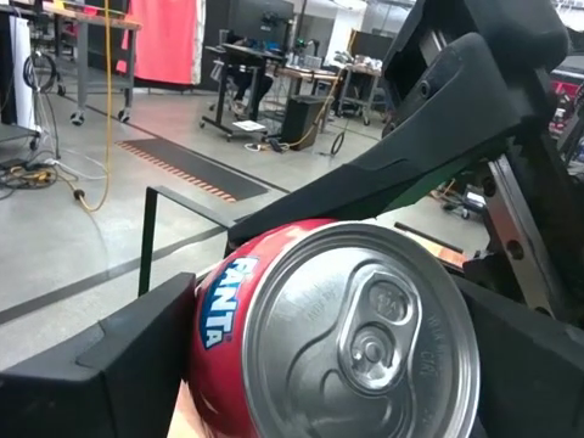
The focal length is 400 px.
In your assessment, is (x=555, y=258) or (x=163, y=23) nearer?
(x=555, y=258)

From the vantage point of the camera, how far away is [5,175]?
239.0cm

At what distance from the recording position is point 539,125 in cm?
10.5

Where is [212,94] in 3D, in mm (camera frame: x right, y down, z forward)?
(-1196, -1868, 5901)

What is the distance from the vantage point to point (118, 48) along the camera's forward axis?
407.8cm

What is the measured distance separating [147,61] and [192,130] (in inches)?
56.66

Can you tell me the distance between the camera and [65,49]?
12.504 ft

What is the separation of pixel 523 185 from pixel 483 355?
0.180 feet

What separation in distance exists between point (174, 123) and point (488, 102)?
4.619 meters

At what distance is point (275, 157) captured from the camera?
4.000m

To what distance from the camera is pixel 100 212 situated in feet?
7.518

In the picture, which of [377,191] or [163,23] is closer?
[377,191]

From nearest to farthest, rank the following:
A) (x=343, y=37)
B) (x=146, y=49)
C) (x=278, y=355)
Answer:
(x=278, y=355) → (x=146, y=49) → (x=343, y=37)

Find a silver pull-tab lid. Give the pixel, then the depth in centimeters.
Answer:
(335, 335), 7.4 centimeters

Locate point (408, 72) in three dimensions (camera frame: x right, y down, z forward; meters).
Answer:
(0.041, -0.052, 0.142)

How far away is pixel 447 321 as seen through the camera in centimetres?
8.5

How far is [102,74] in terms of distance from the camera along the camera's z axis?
4053mm

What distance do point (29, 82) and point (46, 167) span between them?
0.710 m
